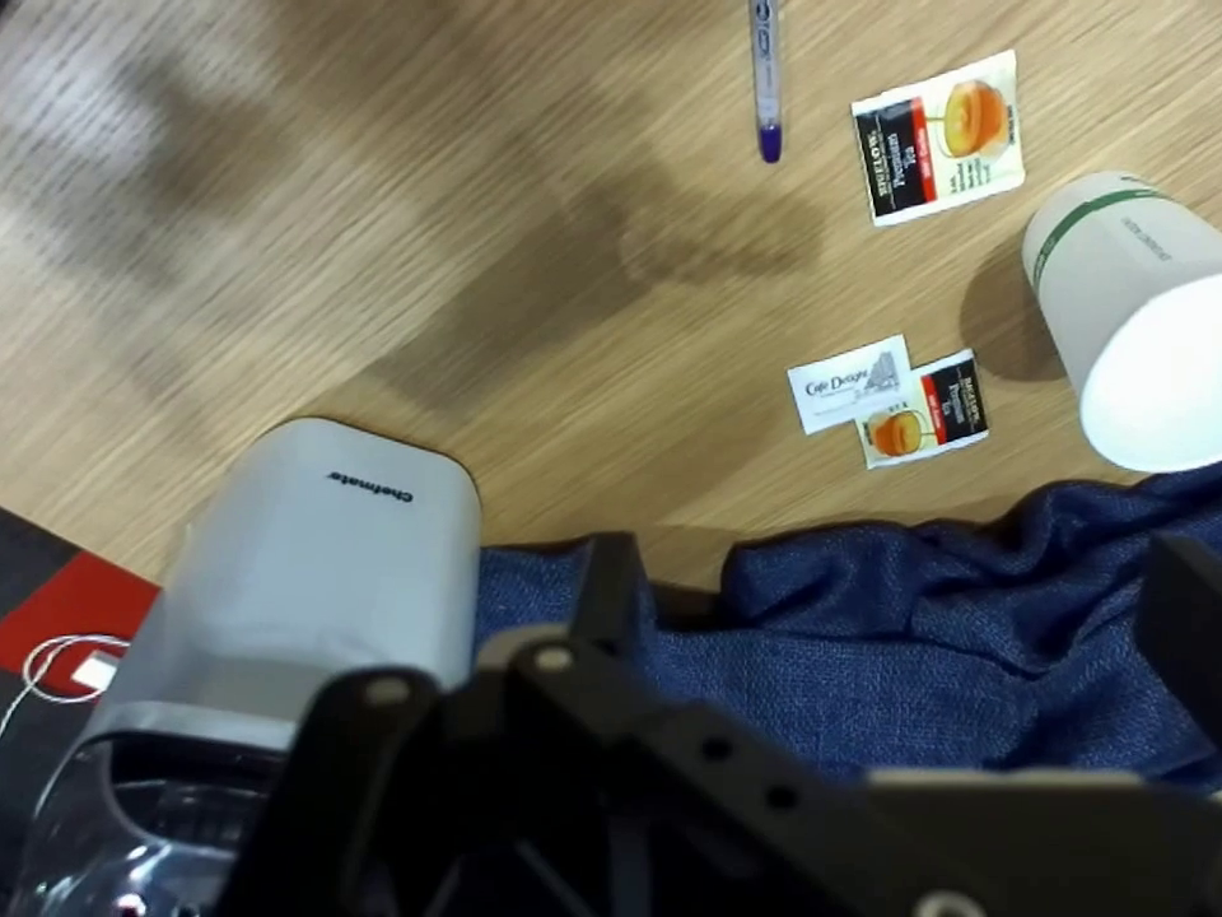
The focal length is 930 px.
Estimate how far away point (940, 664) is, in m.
0.521
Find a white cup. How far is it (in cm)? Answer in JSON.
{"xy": [1174, 319], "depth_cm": 31.6}
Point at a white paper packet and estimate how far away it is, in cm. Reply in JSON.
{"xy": [844, 387], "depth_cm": 44.8}
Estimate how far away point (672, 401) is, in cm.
45.1
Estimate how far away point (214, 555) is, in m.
0.374
